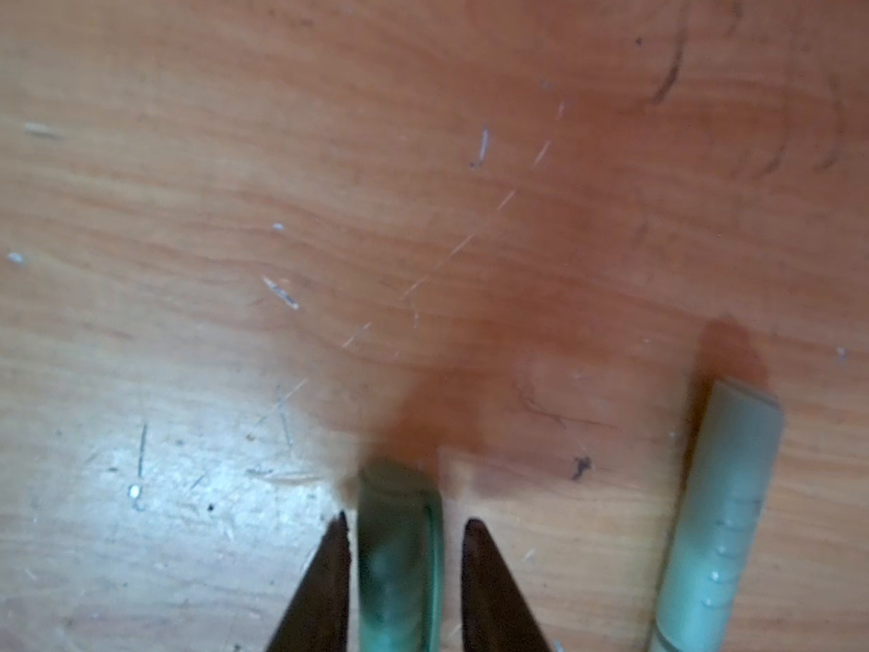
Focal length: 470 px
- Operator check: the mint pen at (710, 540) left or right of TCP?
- It's right for the mint pen at (710, 540).
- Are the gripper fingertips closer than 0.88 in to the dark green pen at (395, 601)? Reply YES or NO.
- YES
